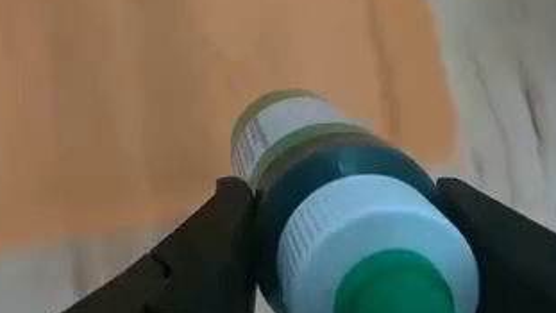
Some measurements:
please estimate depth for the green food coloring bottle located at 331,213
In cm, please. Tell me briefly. 8.2 cm, roughly.
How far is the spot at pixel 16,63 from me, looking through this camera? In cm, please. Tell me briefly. It's about 31.0 cm away.
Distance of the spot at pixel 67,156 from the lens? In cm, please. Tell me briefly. Estimated at 31.0 cm.
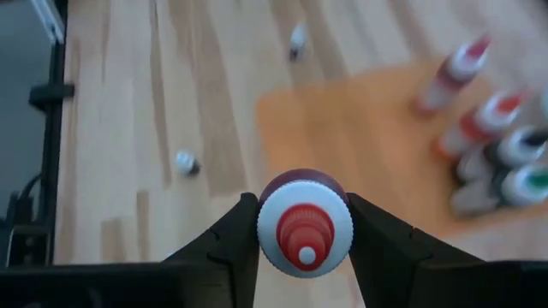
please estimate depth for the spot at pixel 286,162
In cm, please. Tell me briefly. 34.6 cm, roughly.
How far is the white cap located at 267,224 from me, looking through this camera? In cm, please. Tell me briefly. It's about 8.1 cm away.
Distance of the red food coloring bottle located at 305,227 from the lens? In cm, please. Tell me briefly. Estimated at 7.4 cm.
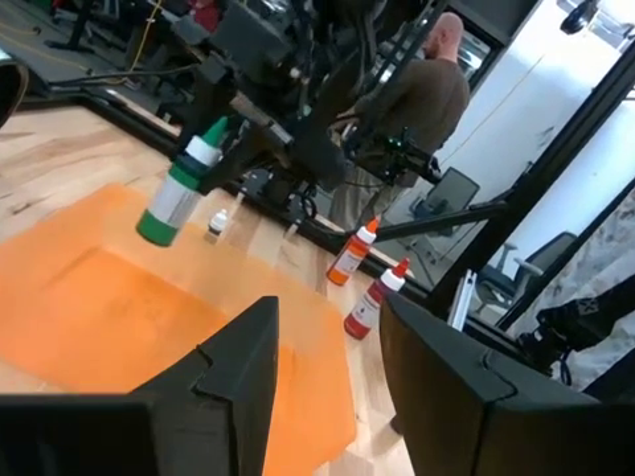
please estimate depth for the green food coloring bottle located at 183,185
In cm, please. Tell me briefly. 34.7 cm, roughly.
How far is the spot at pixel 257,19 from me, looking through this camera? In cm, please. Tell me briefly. It's about 28.2 cm away.
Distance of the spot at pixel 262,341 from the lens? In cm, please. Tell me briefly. Estimated at 7.9 cm.
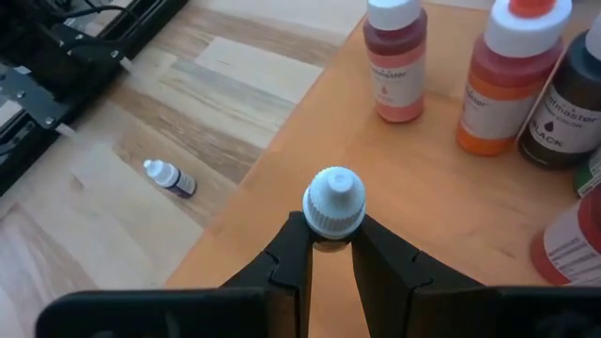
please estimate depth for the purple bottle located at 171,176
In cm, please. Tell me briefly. 23.4 cm, roughly.
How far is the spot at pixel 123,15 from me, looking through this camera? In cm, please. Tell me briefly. It's about 41.4 cm away.
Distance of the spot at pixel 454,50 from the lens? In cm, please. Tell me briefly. Estimated at 24.1 cm.
